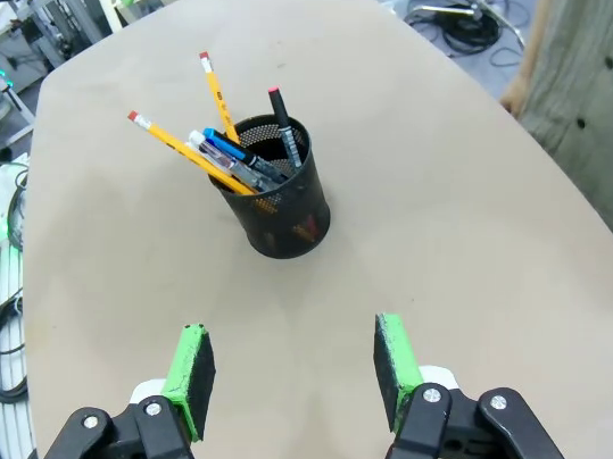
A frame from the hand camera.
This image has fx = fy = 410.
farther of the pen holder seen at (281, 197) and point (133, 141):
point (133, 141)
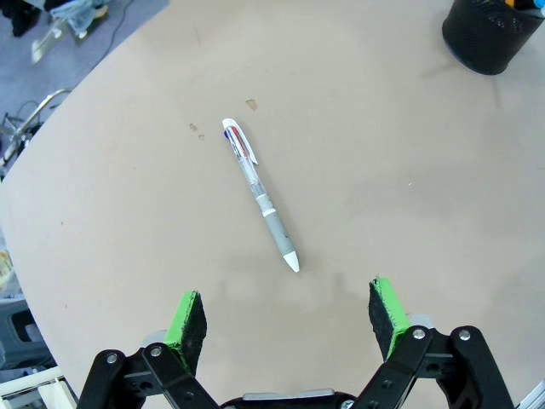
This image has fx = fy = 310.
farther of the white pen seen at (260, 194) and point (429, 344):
white pen seen at (260, 194)
